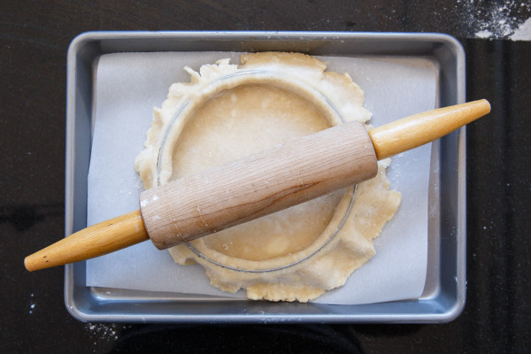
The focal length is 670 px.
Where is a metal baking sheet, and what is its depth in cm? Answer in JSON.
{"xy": [266, 311], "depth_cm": 76.6}
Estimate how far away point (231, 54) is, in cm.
78.4
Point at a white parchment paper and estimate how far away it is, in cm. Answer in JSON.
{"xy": [129, 137], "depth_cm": 78.5}
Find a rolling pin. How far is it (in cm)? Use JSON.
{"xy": [257, 185], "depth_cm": 66.0}
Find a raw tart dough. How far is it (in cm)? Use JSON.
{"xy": [257, 126], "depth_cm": 75.9}
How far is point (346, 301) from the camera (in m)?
0.778
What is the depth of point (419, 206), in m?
0.784
